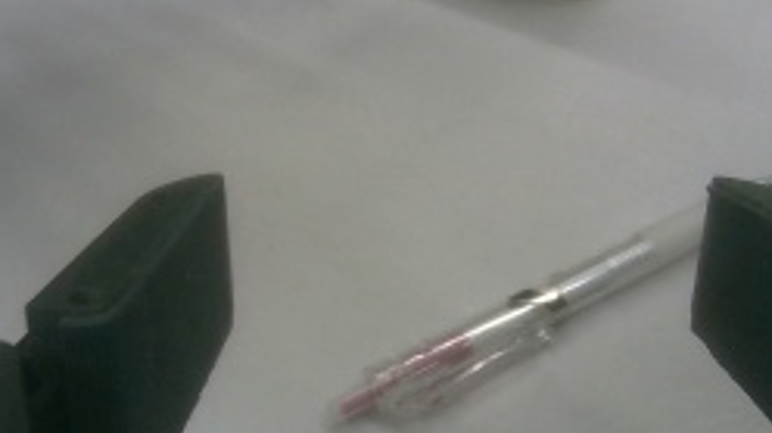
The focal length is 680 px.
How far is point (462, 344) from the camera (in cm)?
17.3
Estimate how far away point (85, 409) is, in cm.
6.6
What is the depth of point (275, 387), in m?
0.18
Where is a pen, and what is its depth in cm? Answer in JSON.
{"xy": [440, 369], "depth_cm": 17.0}
